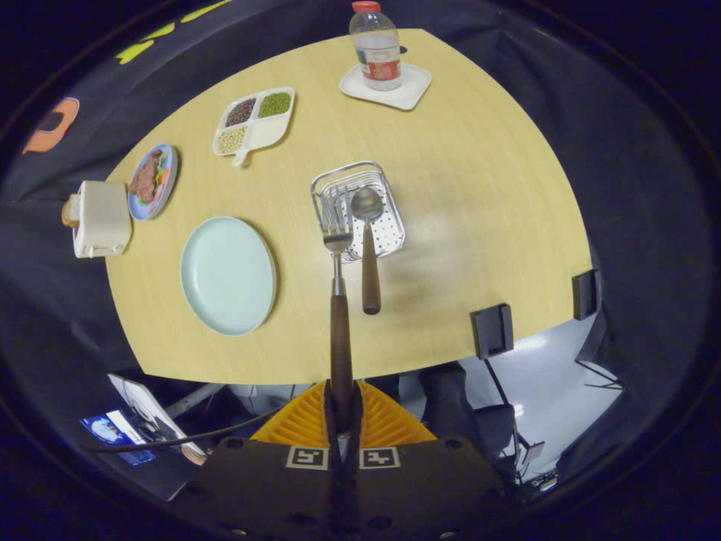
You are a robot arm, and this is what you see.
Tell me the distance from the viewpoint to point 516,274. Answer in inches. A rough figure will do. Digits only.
11
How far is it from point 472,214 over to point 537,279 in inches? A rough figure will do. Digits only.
6
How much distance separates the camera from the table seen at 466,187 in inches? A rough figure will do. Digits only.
11
